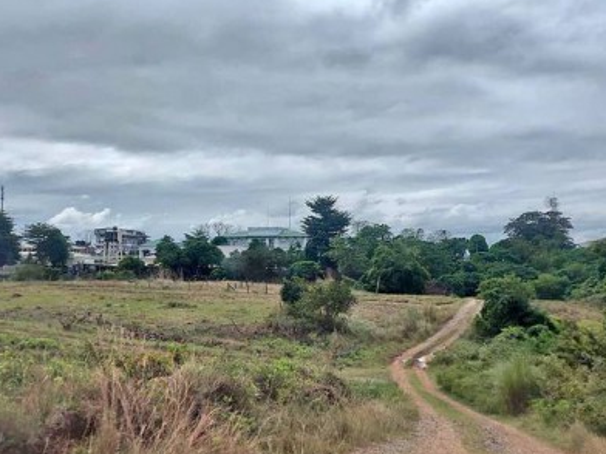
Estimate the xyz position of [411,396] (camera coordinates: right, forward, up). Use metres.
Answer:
(3.00, 22.23, -4.67)

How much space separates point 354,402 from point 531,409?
7.03 metres

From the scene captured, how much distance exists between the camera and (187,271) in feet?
256

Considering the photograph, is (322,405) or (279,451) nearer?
(279,451)

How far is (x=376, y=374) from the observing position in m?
27.8

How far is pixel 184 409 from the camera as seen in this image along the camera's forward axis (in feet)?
29.7

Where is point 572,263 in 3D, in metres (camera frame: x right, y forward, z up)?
(22.89, 69.16, -3.09)

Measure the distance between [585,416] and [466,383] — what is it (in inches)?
309

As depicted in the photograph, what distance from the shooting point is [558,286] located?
58735mm

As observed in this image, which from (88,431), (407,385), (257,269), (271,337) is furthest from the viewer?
(257,269)

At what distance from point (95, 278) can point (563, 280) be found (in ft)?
132

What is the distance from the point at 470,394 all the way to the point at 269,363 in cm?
992

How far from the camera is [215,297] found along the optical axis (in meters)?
53.6

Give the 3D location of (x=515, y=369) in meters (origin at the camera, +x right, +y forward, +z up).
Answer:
(5.48, 20.96, -3.70)

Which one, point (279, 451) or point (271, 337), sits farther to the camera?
point (271, 337)

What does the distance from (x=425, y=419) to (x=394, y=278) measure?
48.9 meters

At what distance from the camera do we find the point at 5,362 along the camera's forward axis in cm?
1057

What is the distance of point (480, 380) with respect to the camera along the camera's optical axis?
22972 mm

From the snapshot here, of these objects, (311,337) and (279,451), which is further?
(311,337)

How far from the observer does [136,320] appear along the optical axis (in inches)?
1515

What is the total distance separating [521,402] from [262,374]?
9774mm

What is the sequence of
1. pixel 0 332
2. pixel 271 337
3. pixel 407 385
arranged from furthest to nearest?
pixel 271 337, pixel 0 332, pixel 407 385

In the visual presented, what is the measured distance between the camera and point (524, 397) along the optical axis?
20.2m
